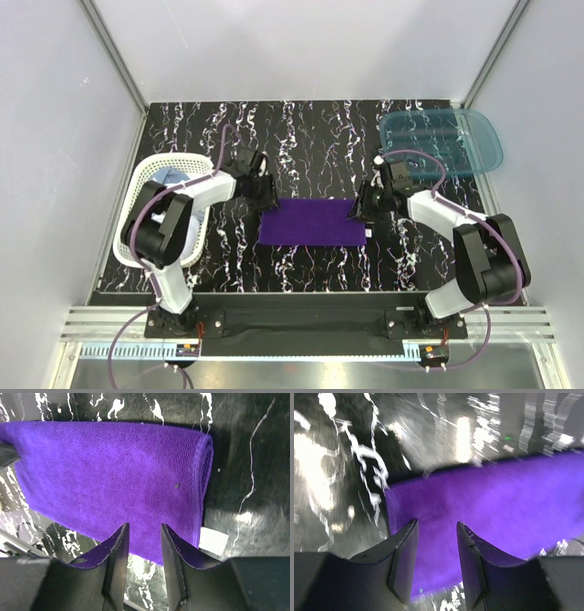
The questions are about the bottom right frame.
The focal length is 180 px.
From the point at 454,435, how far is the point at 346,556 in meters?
0.14

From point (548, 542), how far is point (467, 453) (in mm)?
191

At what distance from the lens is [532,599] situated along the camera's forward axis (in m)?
0.04

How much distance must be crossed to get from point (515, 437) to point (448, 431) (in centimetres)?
7.2

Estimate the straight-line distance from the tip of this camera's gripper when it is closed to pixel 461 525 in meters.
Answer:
0.03

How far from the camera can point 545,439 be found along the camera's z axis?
0.612ft

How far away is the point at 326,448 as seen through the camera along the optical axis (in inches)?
4.51

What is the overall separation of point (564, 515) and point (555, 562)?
0.25m

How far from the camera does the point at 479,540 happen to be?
3.94 inches

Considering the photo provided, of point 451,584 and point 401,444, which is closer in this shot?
point 401,444

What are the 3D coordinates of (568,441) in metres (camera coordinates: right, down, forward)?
(0.149, -0.072, 0.202)

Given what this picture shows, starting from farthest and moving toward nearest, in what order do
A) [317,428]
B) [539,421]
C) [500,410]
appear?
[539,421] > [500,410] > [317,428]

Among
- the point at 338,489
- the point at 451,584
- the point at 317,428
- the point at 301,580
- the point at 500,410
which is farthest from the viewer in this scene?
the point at 451,584

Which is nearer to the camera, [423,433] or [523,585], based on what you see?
[523,585]

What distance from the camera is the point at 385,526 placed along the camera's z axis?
0.16m

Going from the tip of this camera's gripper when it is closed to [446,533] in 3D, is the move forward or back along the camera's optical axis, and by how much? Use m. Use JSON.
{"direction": "forward", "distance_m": 0.019}

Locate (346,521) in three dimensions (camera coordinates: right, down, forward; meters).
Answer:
(-0.075, 0.015, 0.142)

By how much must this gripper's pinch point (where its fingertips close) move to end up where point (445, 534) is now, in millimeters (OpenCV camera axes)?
(8, 10, 19)

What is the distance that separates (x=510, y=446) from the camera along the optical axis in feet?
0.56

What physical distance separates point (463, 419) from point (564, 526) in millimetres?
218

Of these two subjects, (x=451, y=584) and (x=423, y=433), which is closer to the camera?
(x=423, y=433)

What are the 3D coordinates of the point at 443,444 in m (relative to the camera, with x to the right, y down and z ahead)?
(0.003, -0.048, 0.145)

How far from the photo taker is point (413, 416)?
126 mm

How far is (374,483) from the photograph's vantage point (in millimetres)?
137

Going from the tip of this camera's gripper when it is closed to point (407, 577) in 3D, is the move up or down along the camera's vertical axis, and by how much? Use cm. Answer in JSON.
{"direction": "down", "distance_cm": 2.3}

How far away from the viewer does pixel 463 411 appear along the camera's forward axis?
0.457 ft

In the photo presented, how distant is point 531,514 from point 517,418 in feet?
0.35
